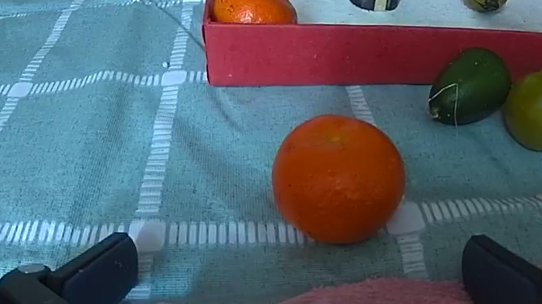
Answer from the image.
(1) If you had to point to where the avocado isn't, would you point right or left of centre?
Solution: left
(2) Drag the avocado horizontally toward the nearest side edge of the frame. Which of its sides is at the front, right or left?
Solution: right
